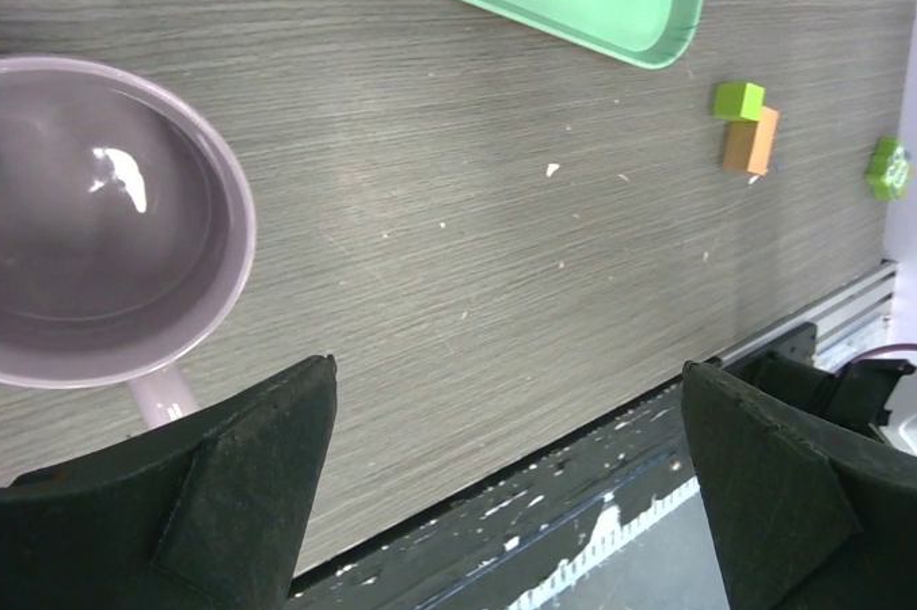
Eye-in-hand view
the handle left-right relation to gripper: left
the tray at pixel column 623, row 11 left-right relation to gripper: right
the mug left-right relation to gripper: left
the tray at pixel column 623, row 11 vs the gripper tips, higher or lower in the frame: higher
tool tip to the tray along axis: 29 centimetres
